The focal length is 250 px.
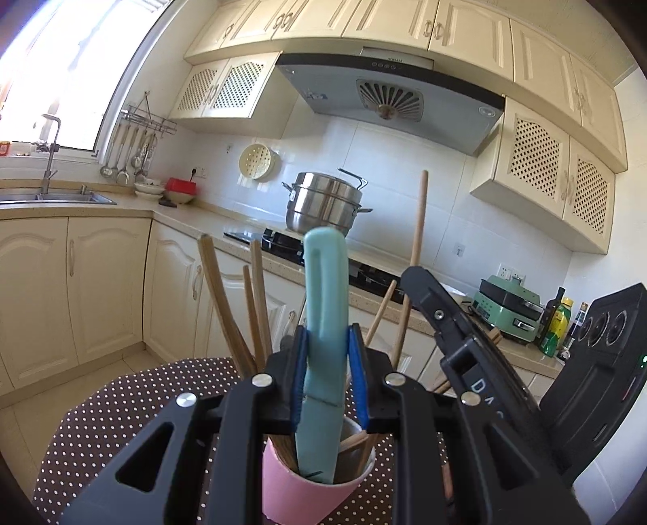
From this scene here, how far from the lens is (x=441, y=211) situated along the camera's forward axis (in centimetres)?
110.7

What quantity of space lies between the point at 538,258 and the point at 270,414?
146.8 cm

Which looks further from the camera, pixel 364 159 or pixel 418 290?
pixel 364 159

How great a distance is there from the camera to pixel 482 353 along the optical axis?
0.280ft

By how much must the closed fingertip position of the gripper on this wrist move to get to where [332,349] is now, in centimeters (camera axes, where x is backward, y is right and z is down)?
(1.6, 0.3, 0.3)

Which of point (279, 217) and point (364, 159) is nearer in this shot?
point (364, 159)

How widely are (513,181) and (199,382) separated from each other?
1128 mm

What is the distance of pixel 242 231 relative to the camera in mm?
1056

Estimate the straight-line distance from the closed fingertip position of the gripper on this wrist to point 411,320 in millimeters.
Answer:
579

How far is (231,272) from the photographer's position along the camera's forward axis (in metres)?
0.806

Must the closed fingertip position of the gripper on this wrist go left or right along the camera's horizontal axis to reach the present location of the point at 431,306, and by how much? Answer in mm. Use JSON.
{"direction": "right", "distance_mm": 59}

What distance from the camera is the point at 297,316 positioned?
29.60 inches

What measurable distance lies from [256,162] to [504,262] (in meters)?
1.477

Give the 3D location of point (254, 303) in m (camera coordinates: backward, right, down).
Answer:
(-0.157, -0.046, 0.021)

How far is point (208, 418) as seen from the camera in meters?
0.063

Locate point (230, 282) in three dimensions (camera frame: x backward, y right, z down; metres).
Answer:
(-0.813, -0.326, 0.041)

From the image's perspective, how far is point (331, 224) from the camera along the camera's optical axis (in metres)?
0.940

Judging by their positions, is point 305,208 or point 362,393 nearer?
point 362,393

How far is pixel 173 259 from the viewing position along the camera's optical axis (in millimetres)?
890

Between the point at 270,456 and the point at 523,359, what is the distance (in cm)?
79.9

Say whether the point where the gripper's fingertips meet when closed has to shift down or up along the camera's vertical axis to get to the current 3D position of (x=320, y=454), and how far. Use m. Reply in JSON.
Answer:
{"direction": "down", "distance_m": 0.074}

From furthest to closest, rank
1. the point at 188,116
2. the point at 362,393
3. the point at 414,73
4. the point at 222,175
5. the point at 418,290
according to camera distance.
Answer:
the point at 222,175
the point at 188,116
the point at 414,73
the point at 418,290
the point at 362,393

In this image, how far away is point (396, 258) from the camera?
46.88 inches

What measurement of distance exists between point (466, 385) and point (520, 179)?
1.030 m

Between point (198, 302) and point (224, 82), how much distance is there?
1210 mm

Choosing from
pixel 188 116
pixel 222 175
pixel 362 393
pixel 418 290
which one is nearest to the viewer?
pixel 362 393

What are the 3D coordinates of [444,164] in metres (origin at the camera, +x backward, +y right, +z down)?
(-1.072, 0.599, -0.535)
